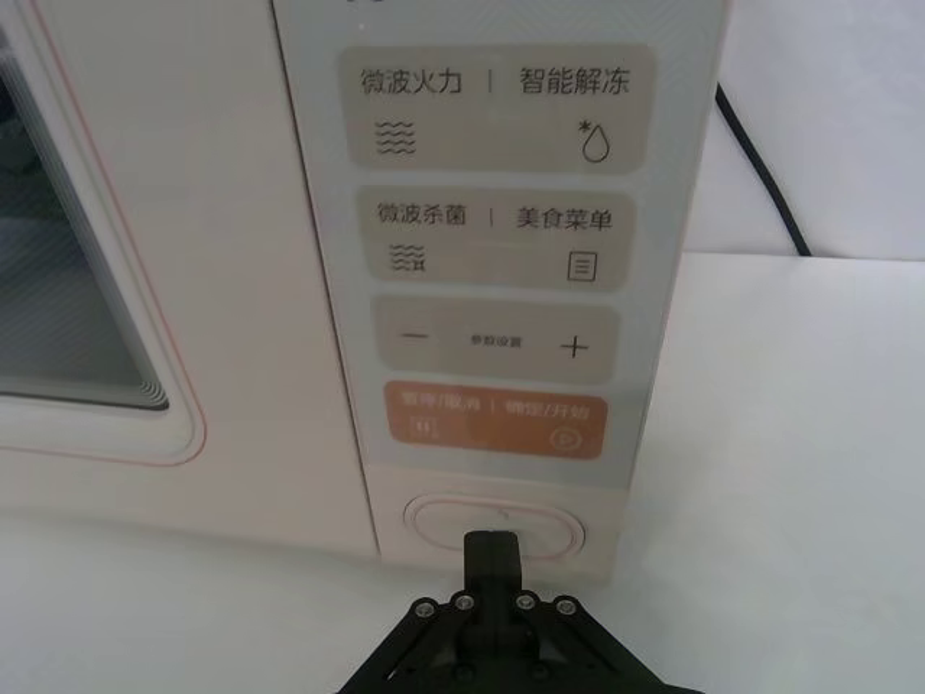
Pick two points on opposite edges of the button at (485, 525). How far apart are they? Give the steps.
Actual size ≈ 5.6 cm
Edge pixels: (404, 516), (582, 537)
Size in the image = √((582 - 404)² + (537 - 516)²) = 179 px
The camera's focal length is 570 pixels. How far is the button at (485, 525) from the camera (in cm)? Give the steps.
Distance = focal length × actual size / size in the image = 570 × 5.6 / 179 = 17.8 cm
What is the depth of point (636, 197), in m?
0.11
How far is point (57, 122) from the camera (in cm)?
12.4
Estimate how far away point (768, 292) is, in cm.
36.8
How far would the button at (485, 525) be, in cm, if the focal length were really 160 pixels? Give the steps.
Distance = focal length × actual size / size in the image = 160 × 5.6 / 179 = 5.0 cm
